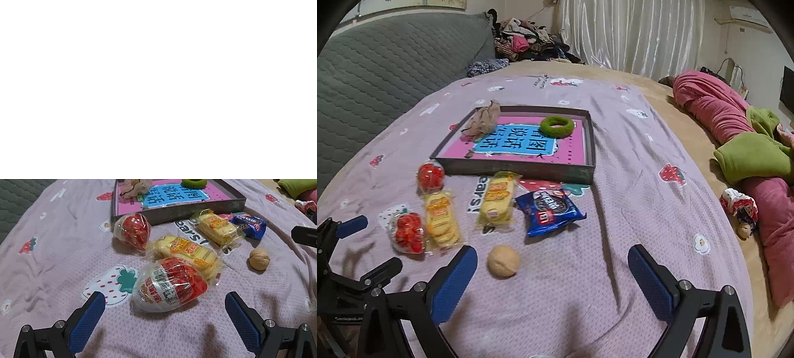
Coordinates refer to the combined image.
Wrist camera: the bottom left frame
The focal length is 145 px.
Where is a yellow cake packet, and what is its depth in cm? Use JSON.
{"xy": [187, 252], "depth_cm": 17.7}
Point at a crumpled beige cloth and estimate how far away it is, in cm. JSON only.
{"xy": [135, 184], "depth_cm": 31.7}
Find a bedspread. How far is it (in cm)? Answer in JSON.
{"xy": [52, 254], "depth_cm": 20.7}
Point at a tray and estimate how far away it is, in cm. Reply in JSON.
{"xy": [180, 212], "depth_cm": 27.3}
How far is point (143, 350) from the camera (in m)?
0.116
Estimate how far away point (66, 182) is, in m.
0.483
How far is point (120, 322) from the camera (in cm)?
13.7
